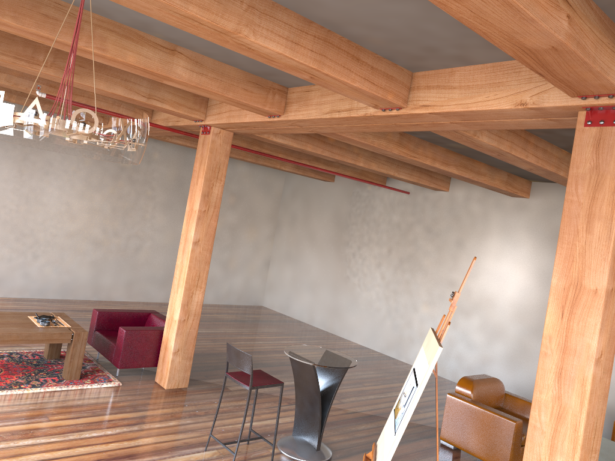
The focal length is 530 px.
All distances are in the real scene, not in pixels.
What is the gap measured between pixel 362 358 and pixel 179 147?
5.57 m

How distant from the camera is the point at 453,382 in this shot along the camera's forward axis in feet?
28.6

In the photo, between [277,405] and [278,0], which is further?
[277,405]

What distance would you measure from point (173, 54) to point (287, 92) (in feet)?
3.85

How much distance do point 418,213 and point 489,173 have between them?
8.15 ft

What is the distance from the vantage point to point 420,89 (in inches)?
151

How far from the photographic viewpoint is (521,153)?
505 cm

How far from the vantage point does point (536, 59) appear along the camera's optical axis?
252cm

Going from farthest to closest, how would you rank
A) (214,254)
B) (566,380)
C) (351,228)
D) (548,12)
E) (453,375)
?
(214,254)
(351,228)
(453,375)
(566,380)
(548,12)

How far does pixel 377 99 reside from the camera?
3811 millimetres

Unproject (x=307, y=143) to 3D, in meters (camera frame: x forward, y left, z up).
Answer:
(7.15, 0.00, 0.84)

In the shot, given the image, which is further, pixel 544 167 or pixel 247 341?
pixel 247 341

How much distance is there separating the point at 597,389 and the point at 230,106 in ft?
14.0

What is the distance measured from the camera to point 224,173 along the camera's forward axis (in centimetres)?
635

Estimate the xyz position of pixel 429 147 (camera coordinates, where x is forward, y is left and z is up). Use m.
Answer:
(6.50, -1.49, 0.72)

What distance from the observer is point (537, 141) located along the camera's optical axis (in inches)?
206

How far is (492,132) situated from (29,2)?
12.2 feet

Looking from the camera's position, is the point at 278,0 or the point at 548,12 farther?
the point at 278,0

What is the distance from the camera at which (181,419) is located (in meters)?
5.34

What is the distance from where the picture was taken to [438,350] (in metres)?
3.26

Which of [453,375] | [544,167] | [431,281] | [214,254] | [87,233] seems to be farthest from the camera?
[214,254]

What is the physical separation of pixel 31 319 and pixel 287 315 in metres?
6.70

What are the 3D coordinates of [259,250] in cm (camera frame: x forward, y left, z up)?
(1259, 114, -104)
